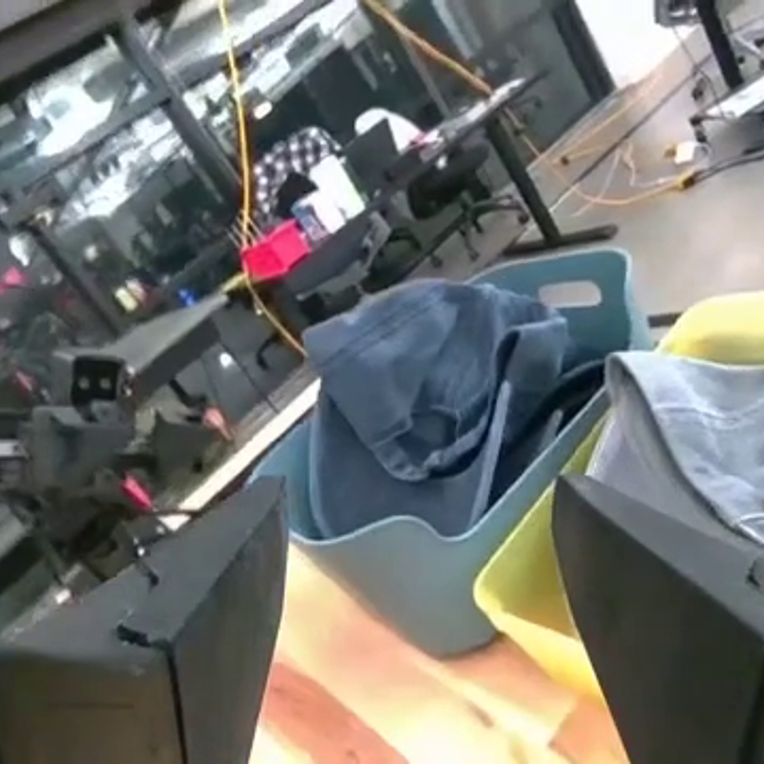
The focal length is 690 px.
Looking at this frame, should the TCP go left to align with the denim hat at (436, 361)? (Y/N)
N

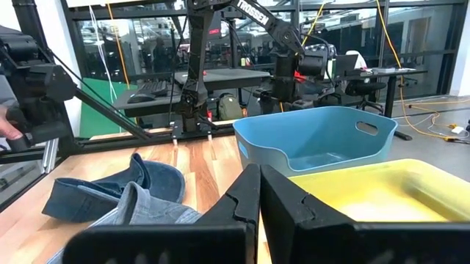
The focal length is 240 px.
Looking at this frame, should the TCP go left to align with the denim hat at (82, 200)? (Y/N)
Y

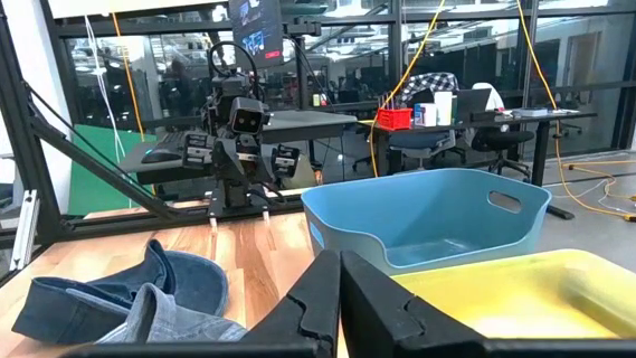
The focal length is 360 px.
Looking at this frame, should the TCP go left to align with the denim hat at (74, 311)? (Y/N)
Y

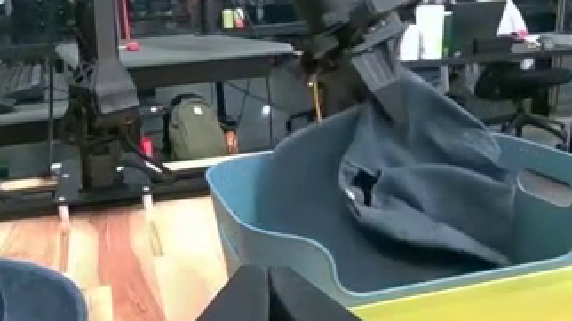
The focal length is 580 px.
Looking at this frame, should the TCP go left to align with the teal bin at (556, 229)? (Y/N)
N

